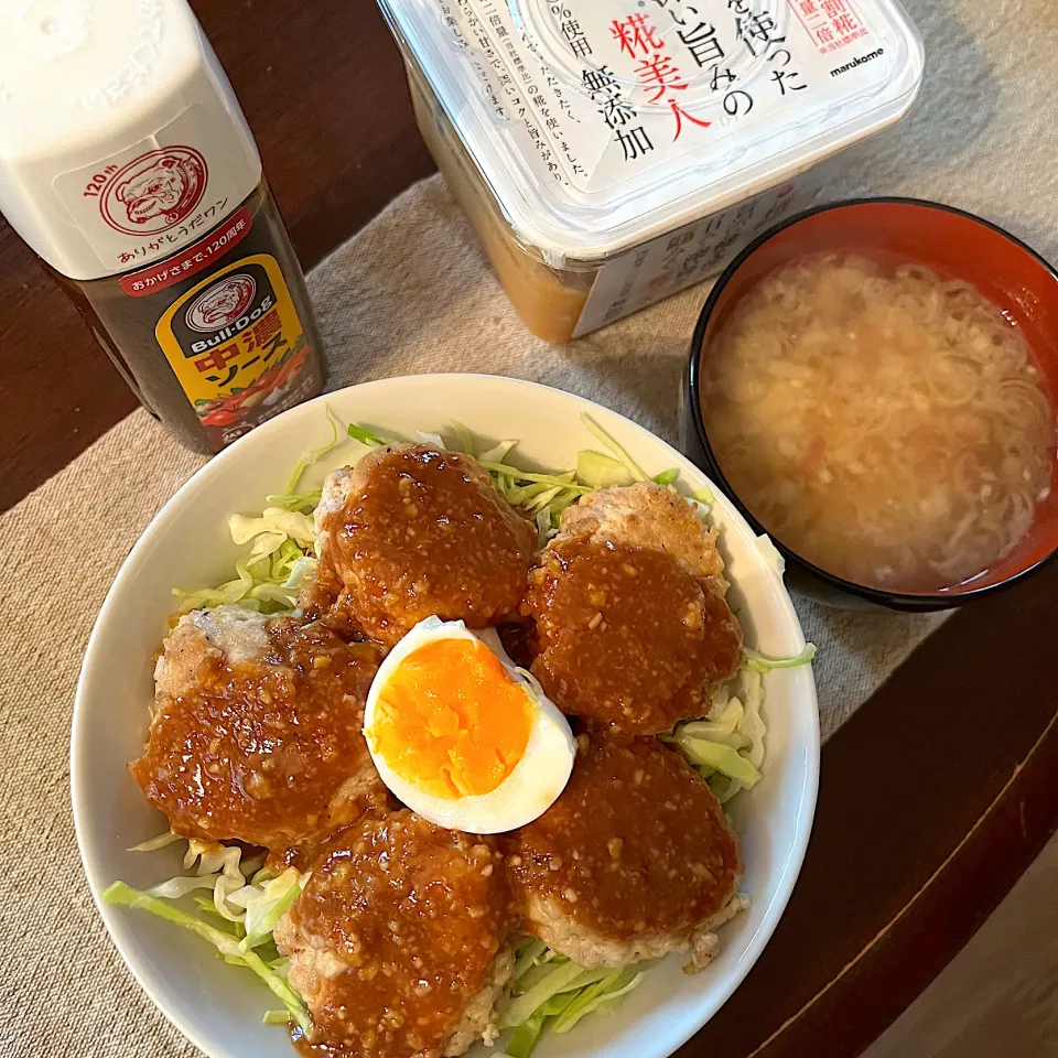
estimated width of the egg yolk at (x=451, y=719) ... 3.7 centimeters
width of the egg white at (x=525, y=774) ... 4.2 centimeters
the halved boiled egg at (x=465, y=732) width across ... 4.3 centimeters
